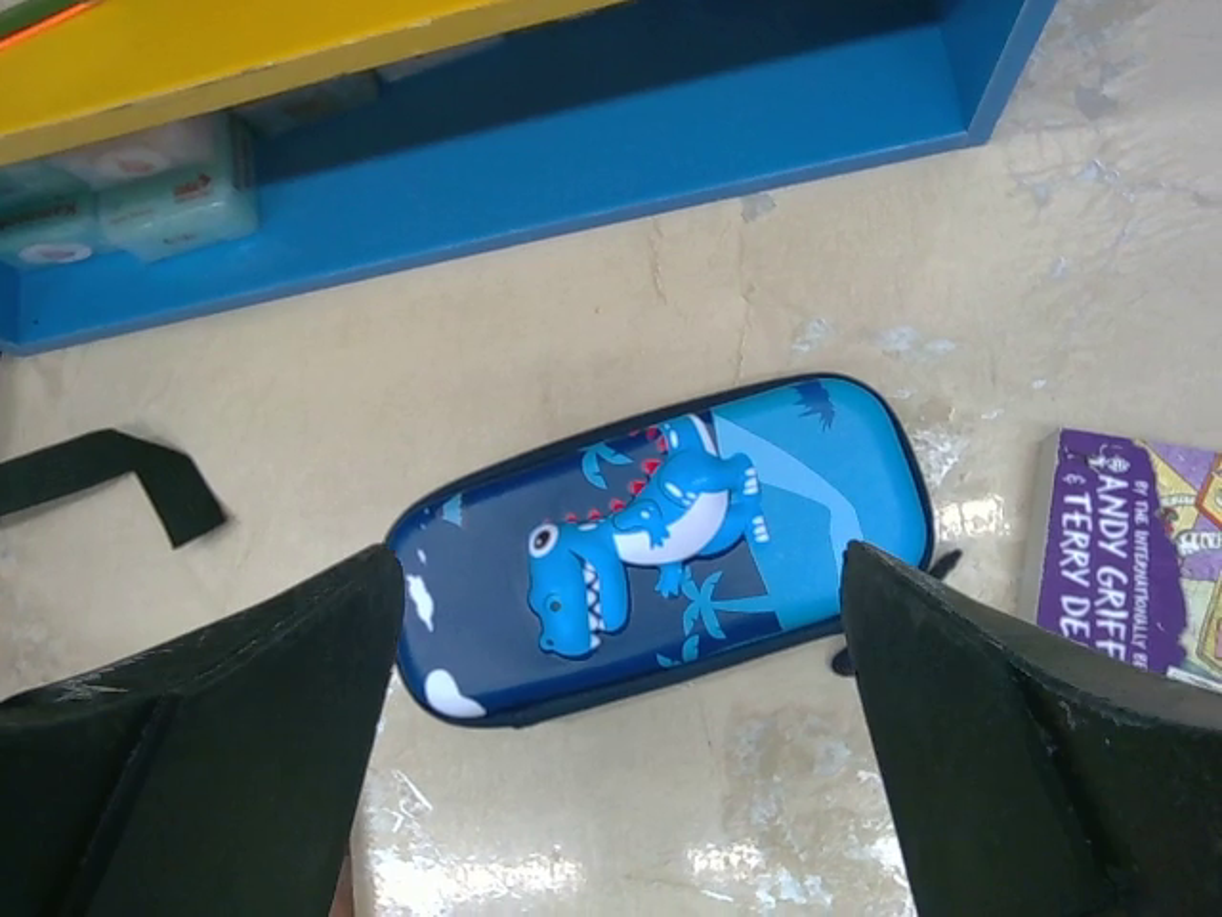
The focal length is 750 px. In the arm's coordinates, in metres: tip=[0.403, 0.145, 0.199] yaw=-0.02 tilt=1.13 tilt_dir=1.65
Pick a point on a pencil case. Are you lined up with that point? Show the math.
Pencil case: at (646, 553)
Spot straight below the gripper: (697, 606)
Offset right in the image: about -0.018 m
Offset up in the image: about 0.020 m
Image right, in the arm's axes = (cos(yaw), sin(yaw)) = (cos(-0.02), sin(-0.02)) = (1.000, -0.020)
Image up, in the arm's axes = (-sin(yaw), cos(yaw)) = (0.020, 1.000)
Move = offset right * image right + offset up * image up = -0.018 * (1.000, -0.020) + 0.020 * (0.020, 1.000) = (-0.018, 0.020) m
Target = tip + move = (0.403, 0.145) + (-0.018, 0.020) = (0.385, 0.165) m
Distance to move = sqrt((-0.018)^2 + 0.020^2) = 0.027 m
Lined up (within 0.02 m)? 0.027 >= 0.02, so no
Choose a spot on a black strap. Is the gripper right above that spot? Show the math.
Black strap: at (44, 476)
Spot straight below the gripper: (697, 606)
Offset right in the image: about -0.339 m
Offset up in the image: about 0.070 m
Image right, in the arm's axes = (cos(yaw), sin(yaw)) = (cos(-0.02), sin(-0.02)) = (1.000, -0.020)
Image up, in the arm's axes = (-sin(yaw), cos(yaw)) = (0.020, 1.000)
Move = offset right * image right + offset up * image up = -0.339 * (1.000, -0.020) + 0.070 * (0.020, 1.000) = (-0.338, 0.077) m
Target = tip + move = (0.403, 0.145) + (-0.338, 0.077) = (0.065, 0.222) m
Distance to move = sqrt((-0.338)^2 + 0.077^2) = 0.347 m
Lined up (within 0.02 m)? 0.347 >= 0.02, so no
